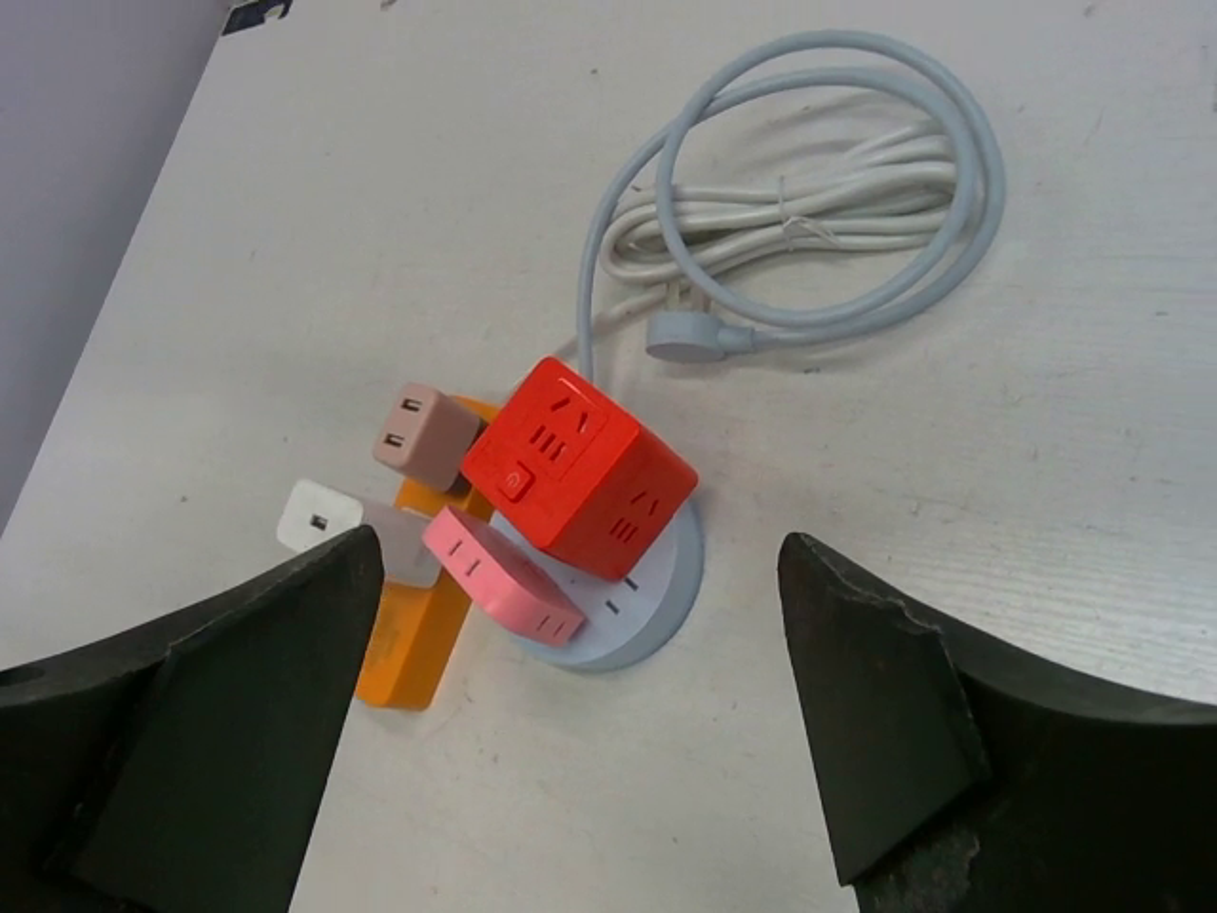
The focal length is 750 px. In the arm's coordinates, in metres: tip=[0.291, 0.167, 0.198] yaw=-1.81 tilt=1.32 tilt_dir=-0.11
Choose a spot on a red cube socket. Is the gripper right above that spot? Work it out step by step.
Red cube socket: pixel (563, 465)
Spot straight below the gripper: (809, 666)
Offset right in the image ≈ -0.060 m
Offset up in the image ≈ 0.064 m
Image right, in the arm's axes = (cos(yaw), sin(yaw)) = (cos(-1.81), sin(-1.81)) = (-0.237, -0.972)
Image up, in the arm's axes = (-sin(yaw), cos(yaw)) = (0.972, -0.237)
Move = offset right × image right + offset up × image up = -0.060 × (-0.237, -0.972) + 0.064 × (0.972, -0.237) = (0.076, 0.043) m
New position = tip + move = (0.291, 0.167) + (0.076, 0.043) = (0.367, 0.210) m
Distance to move = √(0.076² + 0.043²) = 0.087 m
Lined up (within 0.02 m)? 0.087 ≥ 0.02, so no
